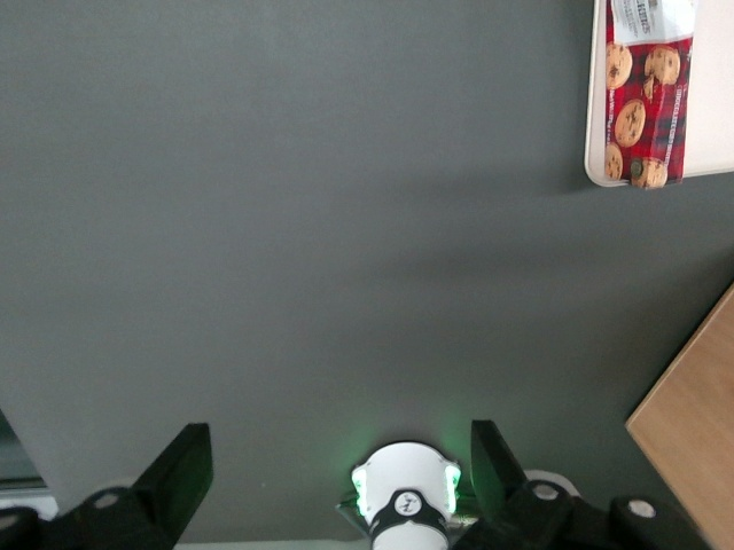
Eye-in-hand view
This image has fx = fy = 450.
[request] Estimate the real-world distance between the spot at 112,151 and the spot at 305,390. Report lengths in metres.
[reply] 0.432 metres
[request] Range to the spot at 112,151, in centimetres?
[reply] 55.6 centimetres
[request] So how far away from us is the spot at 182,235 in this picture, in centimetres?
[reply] 60.2 centimetres
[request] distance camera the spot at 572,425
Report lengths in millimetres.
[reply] 731 millimetres
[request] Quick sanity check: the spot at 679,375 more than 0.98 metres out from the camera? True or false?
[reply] False
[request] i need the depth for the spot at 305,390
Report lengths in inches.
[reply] 28.0 inches
